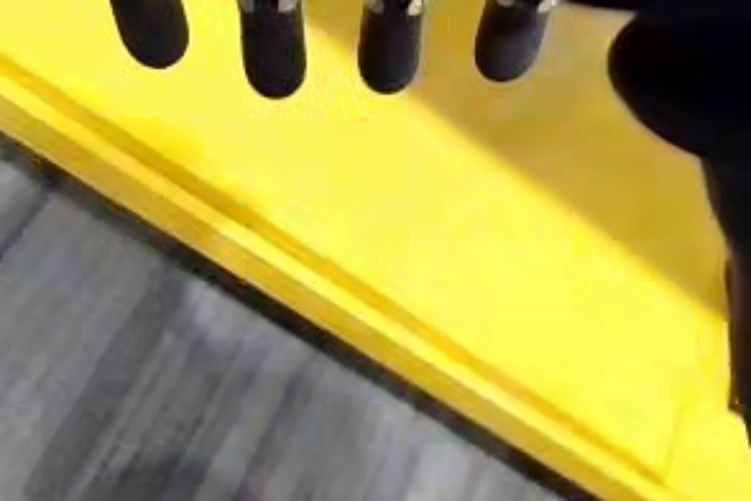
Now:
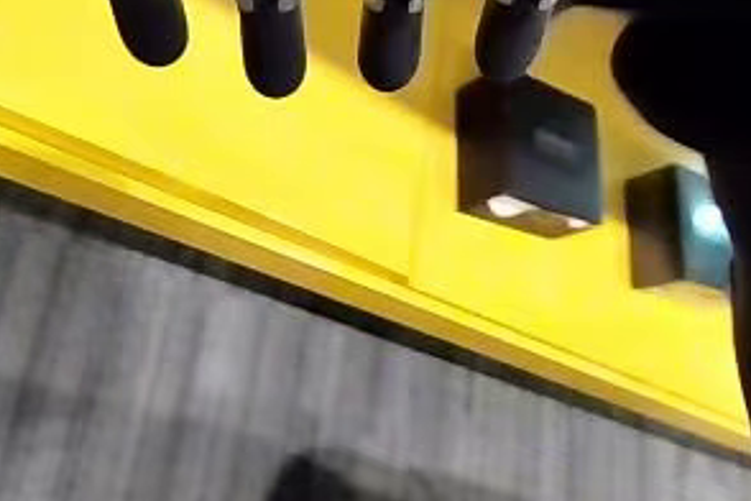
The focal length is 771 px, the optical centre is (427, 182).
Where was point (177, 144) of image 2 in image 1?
[438, 290]
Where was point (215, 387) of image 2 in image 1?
out of view
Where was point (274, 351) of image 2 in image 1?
out of view
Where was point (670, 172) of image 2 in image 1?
out of view
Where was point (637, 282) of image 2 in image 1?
out of view
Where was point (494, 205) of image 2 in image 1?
out of view
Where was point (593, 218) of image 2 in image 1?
out of view
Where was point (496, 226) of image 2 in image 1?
out of view
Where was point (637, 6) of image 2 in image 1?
on the gripper
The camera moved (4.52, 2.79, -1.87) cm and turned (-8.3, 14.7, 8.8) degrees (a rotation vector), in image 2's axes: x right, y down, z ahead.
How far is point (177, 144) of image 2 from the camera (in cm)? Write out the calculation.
In image 1: (438, 290)
Lens distortion: small
With the camera's turn undone = (438, 290) rotated by (8.3, -14.7, -8.8) degrees = (246, 191)
Parallax in x = 246 - 177 = 69 px
Pixels from centre = 246 - 427 = -181 px
Depth = (focal length * move right - pixels from centre * move ahead) / parallax = (771 * 4.52 - (-181) * (-1.87)) / 69 = (3484.92 - 338.47) / 69 = 3146.45 / 69 = 45.6 cm
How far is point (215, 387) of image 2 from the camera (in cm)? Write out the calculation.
In image 1: out of view, so can't triangulate
Estimated depth ≈ 64.7 cm
